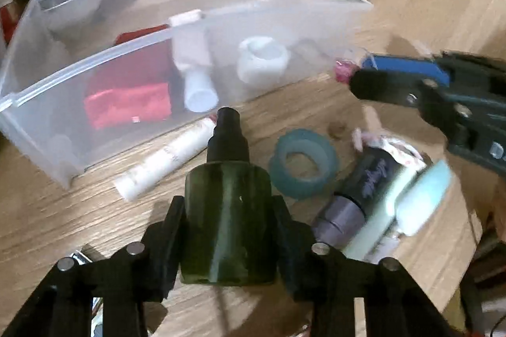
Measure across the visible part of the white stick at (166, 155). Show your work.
Actual size ≈ 1.4 cm
Endpoints: (161, 148), (176, 169)
Size in the image = sqrt((176 - 161)^2 + (169 - 148)^2) = 26 px
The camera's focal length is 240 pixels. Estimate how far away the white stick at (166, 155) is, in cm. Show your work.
Distance = focal length * actual size / size in the image = 240 * 1.4 / 26 = 12.9 cm
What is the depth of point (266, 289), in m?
0.11
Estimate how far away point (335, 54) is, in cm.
18.7
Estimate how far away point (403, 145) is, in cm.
15.5
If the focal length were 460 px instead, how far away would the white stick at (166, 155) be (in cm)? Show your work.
Distance = focal length * actual size / size in the image = 460 * 1.4 / 26 = 24.8 cm
